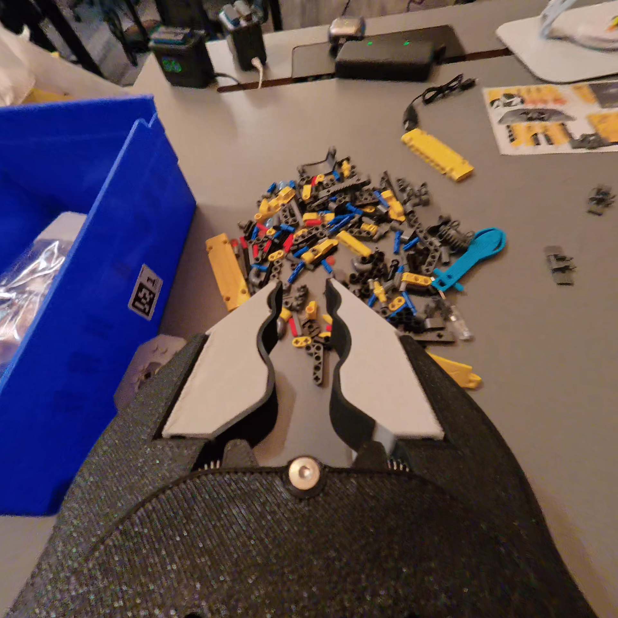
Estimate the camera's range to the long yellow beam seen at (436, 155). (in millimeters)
282 mm

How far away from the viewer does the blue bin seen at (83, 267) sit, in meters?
0.156 m

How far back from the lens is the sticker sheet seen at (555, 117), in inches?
11.7 in

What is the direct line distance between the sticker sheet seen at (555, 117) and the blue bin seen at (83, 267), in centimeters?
48.3 cm

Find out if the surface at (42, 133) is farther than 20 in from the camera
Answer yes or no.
no

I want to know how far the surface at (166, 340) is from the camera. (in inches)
7.7 in

